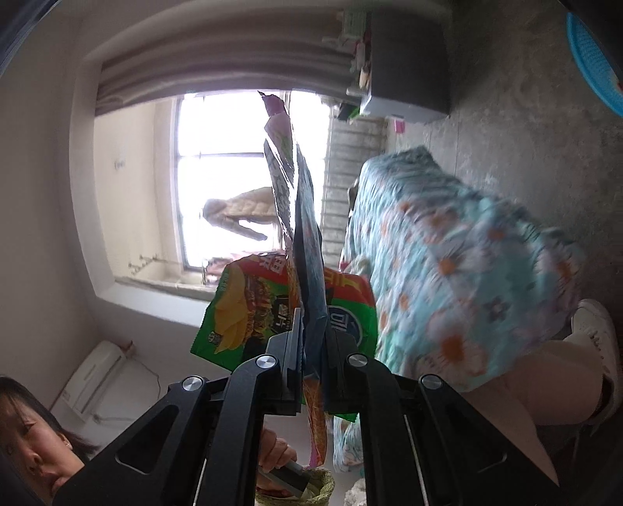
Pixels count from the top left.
distance from point (316, 123) to point (506, 348) (m) = 2.51
depth of point (231, 205) (m) = 2.18
farther item, point (235, 183) vs point (316, 123) = point (235, 183)
camera range to point (364, 184) (m) = 0.45
point (444, 144) or point (190, 299) in front = point (444, 144)
camera-to-point (506, 348) distance (m) = 0.11
est. distance point (444, 144) to point (231, 205) (m) = 1.87
